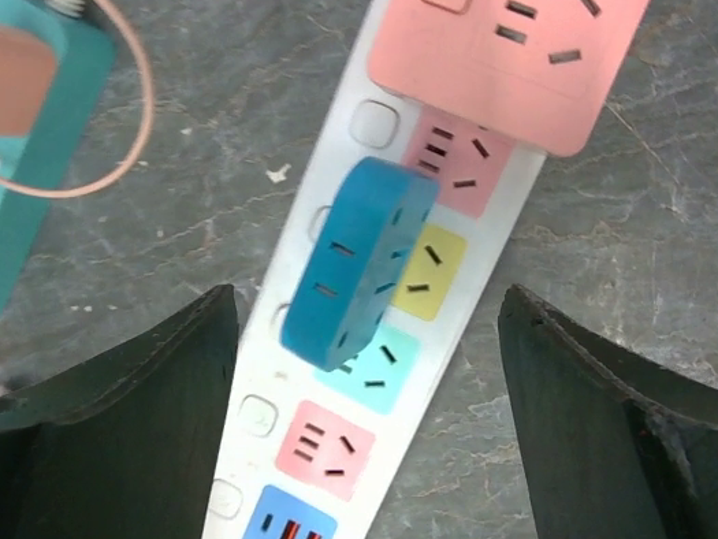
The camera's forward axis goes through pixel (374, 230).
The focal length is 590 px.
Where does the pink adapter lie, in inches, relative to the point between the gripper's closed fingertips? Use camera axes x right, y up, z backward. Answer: (1.5, 2.7, 0.2)
